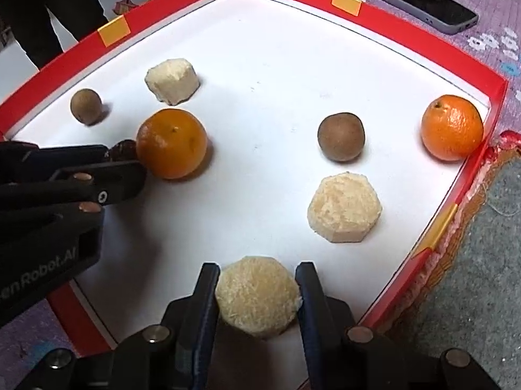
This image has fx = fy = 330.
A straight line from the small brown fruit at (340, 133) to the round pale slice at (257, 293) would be 80 millimetres long.
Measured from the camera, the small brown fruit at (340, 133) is 140 millimetres away.
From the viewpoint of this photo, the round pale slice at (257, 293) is 96 millimetres away.
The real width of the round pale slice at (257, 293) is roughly 27 millimetres.
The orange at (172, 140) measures 31 millimetres across.
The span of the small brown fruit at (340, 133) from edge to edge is 22 millimetres.
